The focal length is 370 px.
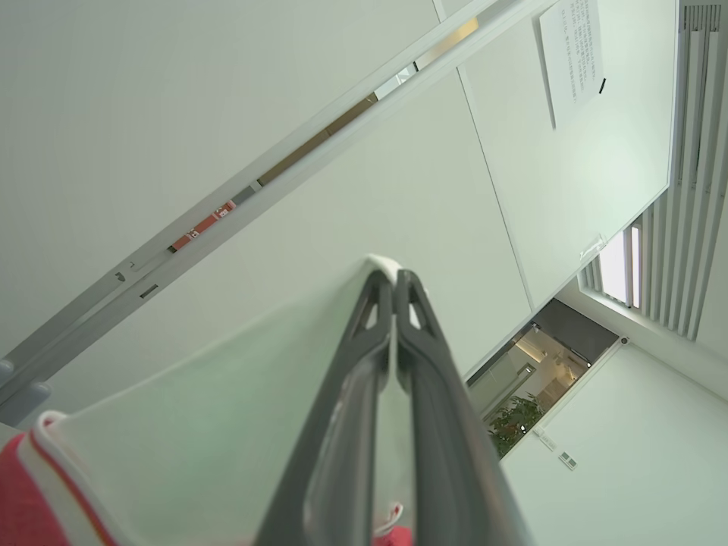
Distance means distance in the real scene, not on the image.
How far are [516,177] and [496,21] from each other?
40.5 centimetres

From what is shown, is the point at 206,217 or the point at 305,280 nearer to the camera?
the point at 206,217

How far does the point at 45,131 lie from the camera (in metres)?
0.532

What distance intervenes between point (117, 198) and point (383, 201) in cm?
50.2

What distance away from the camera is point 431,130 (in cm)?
81.1

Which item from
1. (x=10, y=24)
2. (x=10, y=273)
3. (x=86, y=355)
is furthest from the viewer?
(x=86, y=355)

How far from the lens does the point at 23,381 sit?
2.195 feet

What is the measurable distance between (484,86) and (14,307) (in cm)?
98.0

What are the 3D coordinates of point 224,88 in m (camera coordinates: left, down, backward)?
(0.229, -0.305, -0.607)

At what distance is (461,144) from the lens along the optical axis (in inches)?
34.09

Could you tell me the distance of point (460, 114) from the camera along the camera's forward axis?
82.2 centimetres

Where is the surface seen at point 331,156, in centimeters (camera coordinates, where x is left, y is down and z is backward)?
(6.3, -23.3, -73.5)

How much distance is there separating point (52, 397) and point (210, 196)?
48.3cm

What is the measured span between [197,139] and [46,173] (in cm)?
22.1

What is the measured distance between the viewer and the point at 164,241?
2.221 ft

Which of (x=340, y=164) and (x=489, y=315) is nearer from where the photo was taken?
(x=340, y=164)

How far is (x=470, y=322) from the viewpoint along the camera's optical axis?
114.0 centimetres

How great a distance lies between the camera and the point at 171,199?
65.1cm

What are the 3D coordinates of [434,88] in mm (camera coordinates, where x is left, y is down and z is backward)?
(-150, -390, -761)

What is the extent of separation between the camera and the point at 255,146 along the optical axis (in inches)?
26.47

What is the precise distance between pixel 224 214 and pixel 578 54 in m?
0.903

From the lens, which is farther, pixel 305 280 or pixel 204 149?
pixel 305 280

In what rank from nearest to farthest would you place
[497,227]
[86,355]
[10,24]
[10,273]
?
[10,24] < [10,273] < [86,355] < [497,227]
